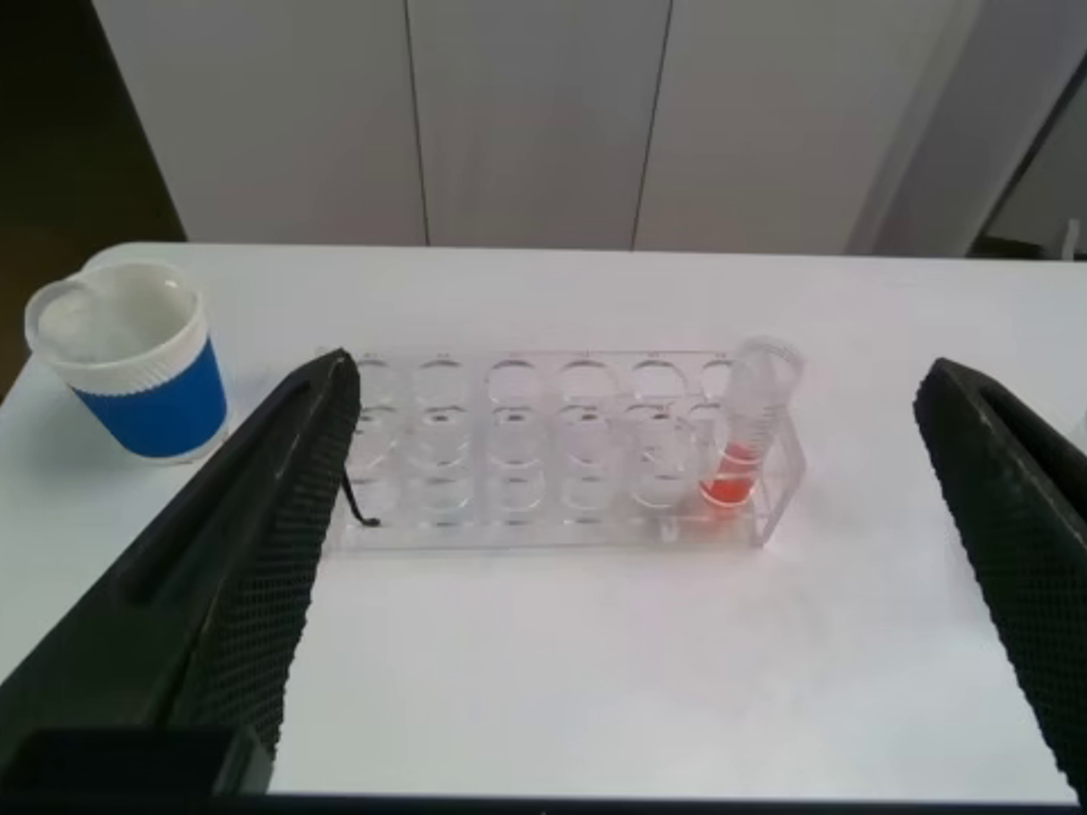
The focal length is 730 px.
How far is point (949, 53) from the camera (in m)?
0.91
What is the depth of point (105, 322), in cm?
35.9
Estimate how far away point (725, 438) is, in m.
0.35
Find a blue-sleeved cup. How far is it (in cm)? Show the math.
Pixel: (116, 327)
Endpoints: (103, 268), (147, 458)
Size in pixels = √((147 - 103)² + (458 - 268)²) = 195 px
Actual size ≈ 10.0 cm
Depth = focal length × actual size / size in pixels = 730 × 10.0 / 195 = 37.4 cm
